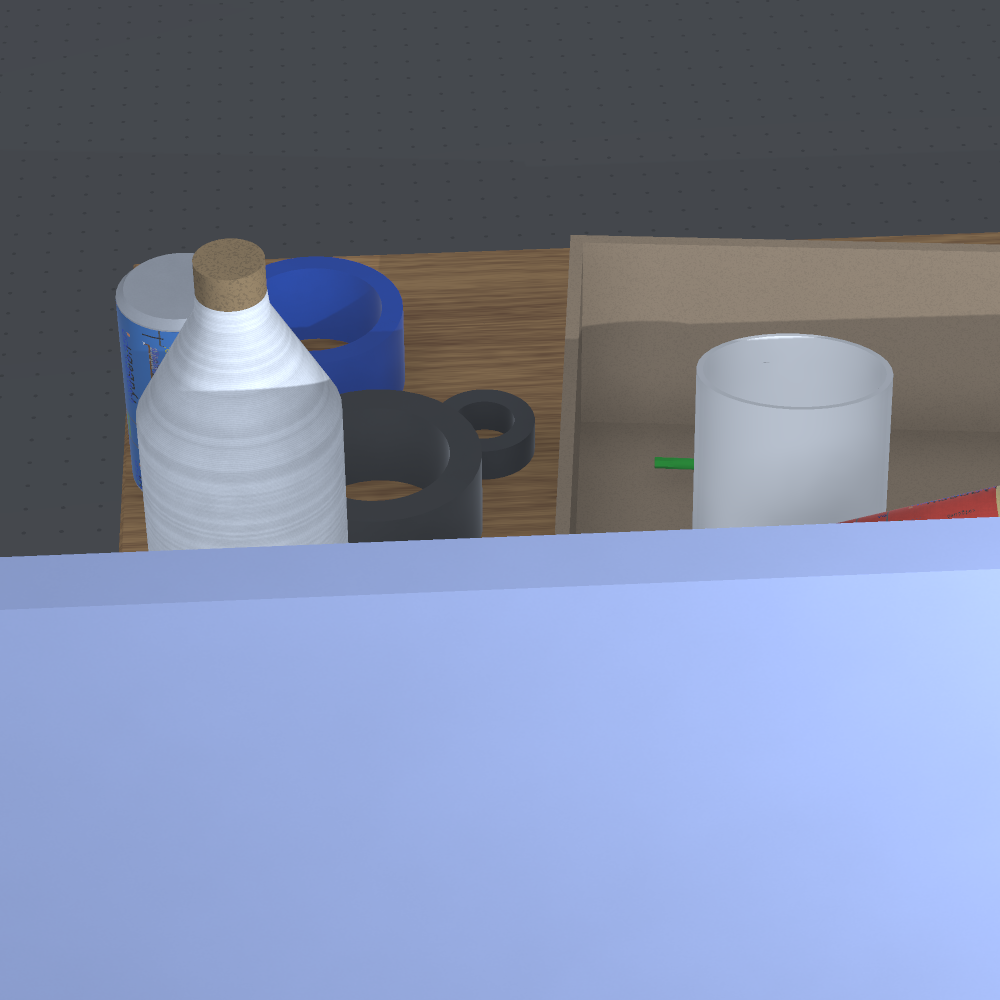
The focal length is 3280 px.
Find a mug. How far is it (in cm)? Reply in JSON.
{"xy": [790, 444], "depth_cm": 149.9}
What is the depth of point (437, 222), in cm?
321.8
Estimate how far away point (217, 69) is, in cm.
344.0
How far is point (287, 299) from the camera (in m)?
1.807
